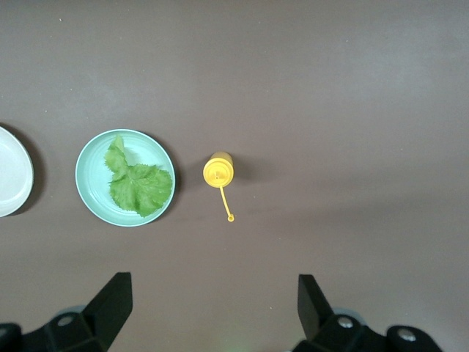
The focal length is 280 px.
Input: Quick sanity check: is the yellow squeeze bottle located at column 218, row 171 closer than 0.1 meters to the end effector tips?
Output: No.
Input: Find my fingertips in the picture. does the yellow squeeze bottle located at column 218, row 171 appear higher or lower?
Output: Higher.
